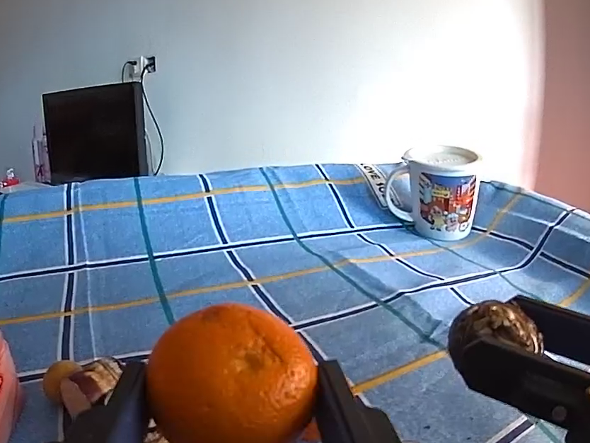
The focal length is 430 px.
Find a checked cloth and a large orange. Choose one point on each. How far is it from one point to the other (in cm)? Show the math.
Checked cloth: pixel (174, 231), depth ≈ 44.2 cm
Large orange: pixel (232, 387), depth ≈ 9.6 cm
Difference in the image plane ≈ 8.4 cm
Depth difference = 44.2 - 9.6 = 34.6 cm
Total distance = sqrt(difference in the image plane^2 + depth difference^2) = sqrt(8.4^2 + 34.6^2) = 35.6 cm
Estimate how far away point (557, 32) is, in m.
0.769
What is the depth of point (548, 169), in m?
0.917
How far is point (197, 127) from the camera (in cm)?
163.5
